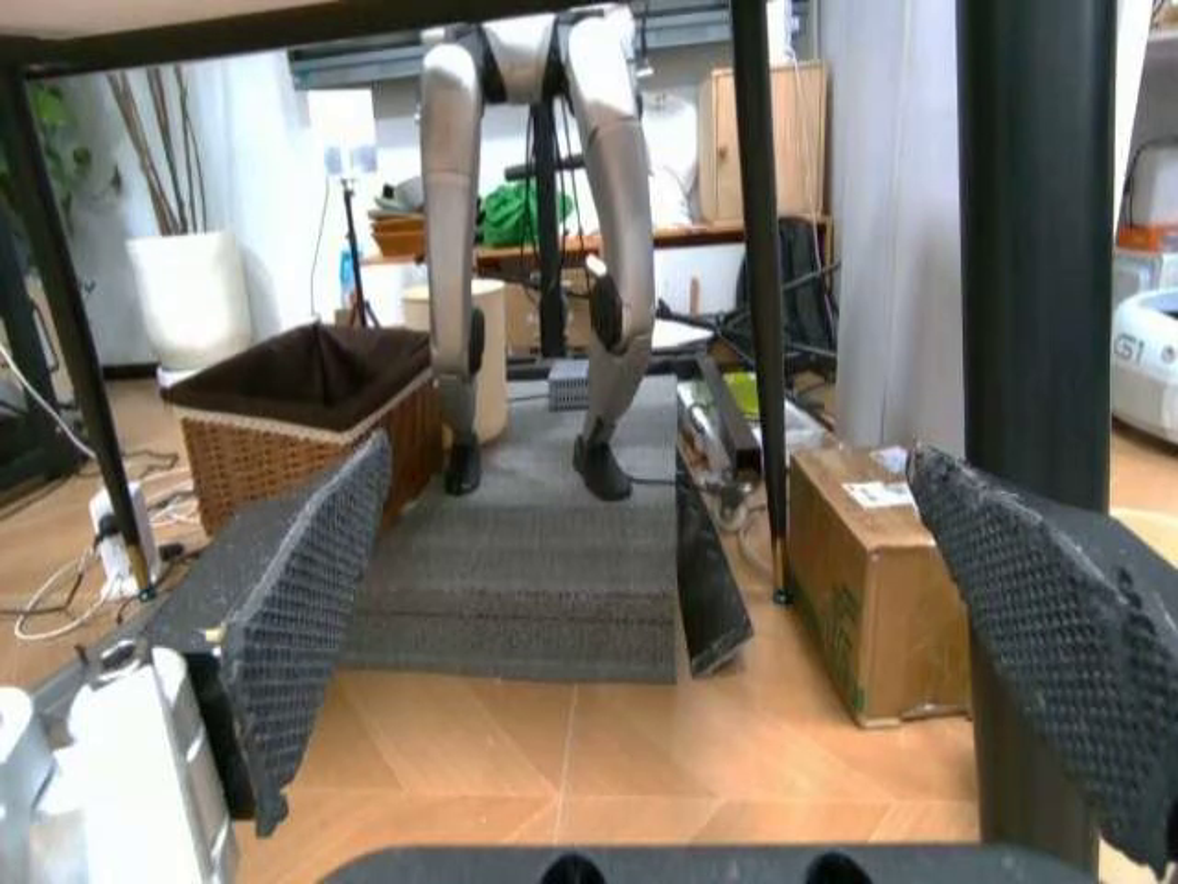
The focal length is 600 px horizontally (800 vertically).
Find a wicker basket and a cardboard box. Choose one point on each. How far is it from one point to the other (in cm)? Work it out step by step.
Wicker basket: at (247, 459), depth ≈ 97.7 cm
Cardboard box: at (880, 606), depth ≈ 74.3 cm
Gap across the image ≈ 93.9 cm
Depth gap = 97.7 - 74.3 = 23.4 cm
Distance = √(gap across the image² + depth gap²) = √(93.9² + 23.4²) = 96.8 cm
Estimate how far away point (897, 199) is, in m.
0.973
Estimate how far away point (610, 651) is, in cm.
89.3
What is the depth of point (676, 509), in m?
1.155
